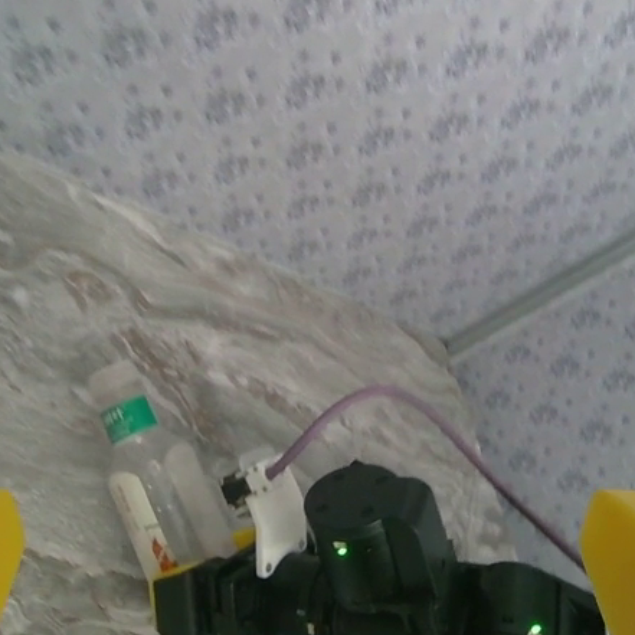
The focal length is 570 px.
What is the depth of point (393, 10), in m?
0.539
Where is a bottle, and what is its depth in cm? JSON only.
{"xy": [172, 509], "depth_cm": 42.8}
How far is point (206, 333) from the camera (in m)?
0.638
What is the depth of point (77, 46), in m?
0.518
